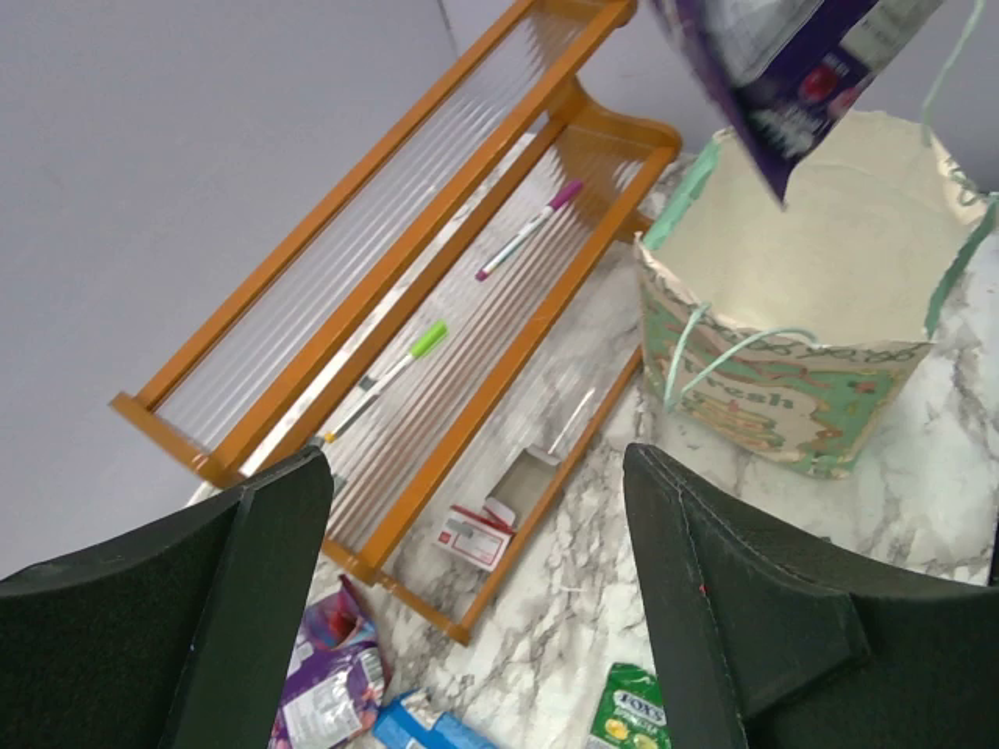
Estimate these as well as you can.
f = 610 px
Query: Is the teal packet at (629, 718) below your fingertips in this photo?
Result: Yes
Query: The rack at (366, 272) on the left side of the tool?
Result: Yes
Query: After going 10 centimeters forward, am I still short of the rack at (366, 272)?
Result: Yes
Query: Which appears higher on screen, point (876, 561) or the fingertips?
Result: The fingertips
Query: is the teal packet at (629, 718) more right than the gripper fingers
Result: Yes
